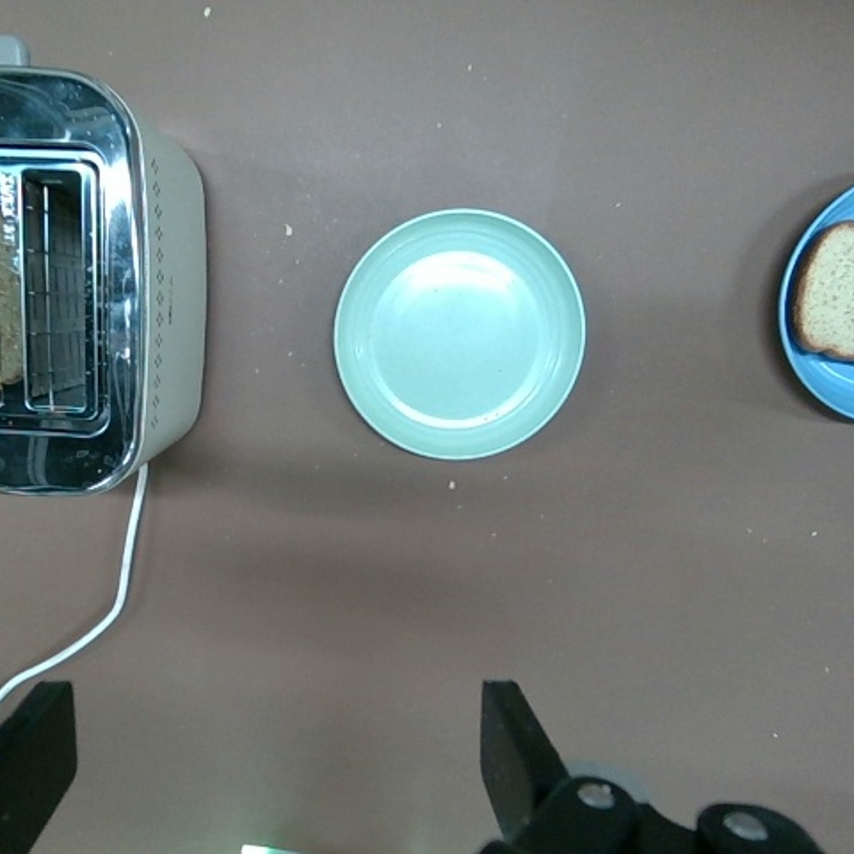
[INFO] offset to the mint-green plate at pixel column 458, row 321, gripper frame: 0.119 m to the right, 0.119 m up, 0.411 m forward.
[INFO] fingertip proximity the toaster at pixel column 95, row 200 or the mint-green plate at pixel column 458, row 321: The toaster.
